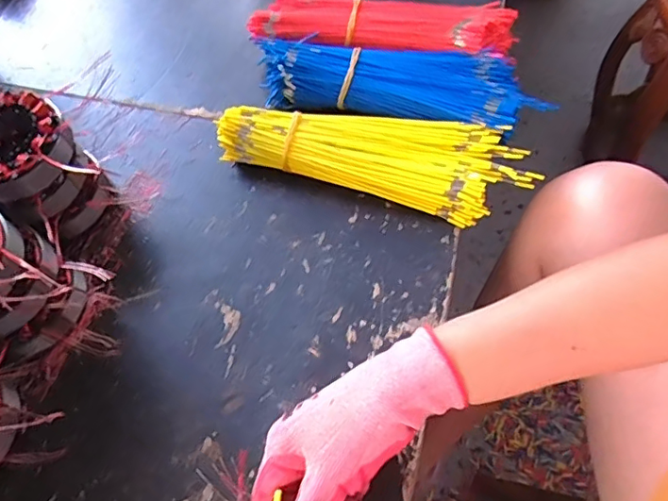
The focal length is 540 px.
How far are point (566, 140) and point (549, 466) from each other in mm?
683

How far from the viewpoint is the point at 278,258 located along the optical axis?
0.463 meters

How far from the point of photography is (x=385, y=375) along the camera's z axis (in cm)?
30.8

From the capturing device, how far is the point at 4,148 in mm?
446

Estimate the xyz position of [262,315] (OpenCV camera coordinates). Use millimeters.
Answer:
(-58, 52, 440)

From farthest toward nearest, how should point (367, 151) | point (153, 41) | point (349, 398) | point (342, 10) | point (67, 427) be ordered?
point (153, 41) → point (342, 10) → point (367, 151) → point (67, 427) → point (349, 398)

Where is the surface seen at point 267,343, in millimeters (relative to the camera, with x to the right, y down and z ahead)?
(-52, 72, 427)

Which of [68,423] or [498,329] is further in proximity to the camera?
[68,423]

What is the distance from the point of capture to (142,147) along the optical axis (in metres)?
0.528

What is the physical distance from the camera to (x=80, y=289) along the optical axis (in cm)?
42.8

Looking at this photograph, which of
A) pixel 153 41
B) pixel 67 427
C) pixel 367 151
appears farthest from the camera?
pixel 153 41

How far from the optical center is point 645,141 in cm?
116.3

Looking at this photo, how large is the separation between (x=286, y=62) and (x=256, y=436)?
0.331m

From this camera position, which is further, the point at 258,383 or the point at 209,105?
the point at 209,105

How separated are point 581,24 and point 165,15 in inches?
45.69

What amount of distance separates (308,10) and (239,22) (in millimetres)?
105

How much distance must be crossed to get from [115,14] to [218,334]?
0.439m

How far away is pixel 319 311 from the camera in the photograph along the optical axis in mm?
435

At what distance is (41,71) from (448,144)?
0.457 m

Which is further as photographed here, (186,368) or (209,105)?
(209,105)

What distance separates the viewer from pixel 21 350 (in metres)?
0.431

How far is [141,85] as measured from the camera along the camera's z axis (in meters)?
0.574

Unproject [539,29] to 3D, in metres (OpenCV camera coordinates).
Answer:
(0.517, -0.560, 1.364)
